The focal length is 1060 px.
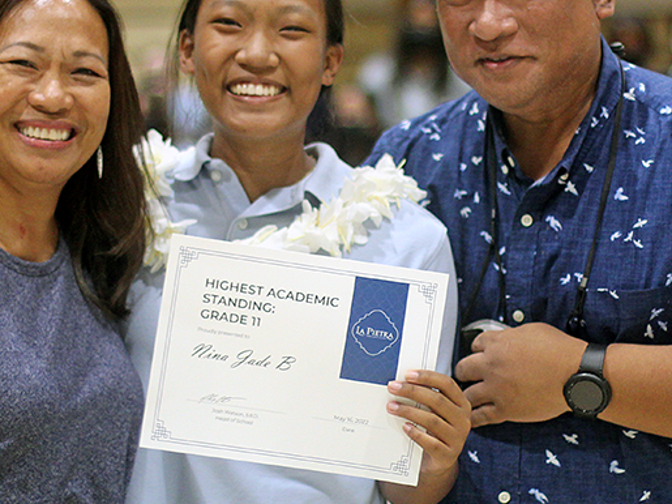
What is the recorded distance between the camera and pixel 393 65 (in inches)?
255

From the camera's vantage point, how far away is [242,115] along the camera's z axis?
175 cm

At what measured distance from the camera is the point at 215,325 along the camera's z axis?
158 cm

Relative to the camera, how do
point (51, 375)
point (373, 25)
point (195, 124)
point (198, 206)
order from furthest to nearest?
point (373, 25)
point (195, 124)
point (198, 206)
point (51, 375)

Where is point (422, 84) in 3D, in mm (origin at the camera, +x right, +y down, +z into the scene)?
(499, -972, 6115)

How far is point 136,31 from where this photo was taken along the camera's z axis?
8.18 meters

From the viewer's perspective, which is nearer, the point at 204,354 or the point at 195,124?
the point at 204,354

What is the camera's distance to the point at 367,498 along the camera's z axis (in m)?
1.71

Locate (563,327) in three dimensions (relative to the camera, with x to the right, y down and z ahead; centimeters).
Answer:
(37, 12, 175)

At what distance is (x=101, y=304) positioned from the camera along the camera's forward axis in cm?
168

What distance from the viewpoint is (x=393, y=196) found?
180 centimetres

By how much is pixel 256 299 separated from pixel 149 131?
576 mm

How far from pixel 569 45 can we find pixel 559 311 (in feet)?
1.43

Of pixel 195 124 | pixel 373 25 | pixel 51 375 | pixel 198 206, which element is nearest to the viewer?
pixel 51 375

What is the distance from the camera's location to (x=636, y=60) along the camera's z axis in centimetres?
535

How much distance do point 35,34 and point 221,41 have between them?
1.07 ft

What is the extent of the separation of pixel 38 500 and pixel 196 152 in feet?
2.15

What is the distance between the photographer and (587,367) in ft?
5.36

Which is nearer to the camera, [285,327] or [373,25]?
[285,327]

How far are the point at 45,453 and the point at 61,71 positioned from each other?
22.1 inches

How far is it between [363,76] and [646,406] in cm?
542

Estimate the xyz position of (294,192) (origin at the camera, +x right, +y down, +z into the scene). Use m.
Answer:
(-0.07, -0.10, 1.80)

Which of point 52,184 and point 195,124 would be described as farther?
point 195,124
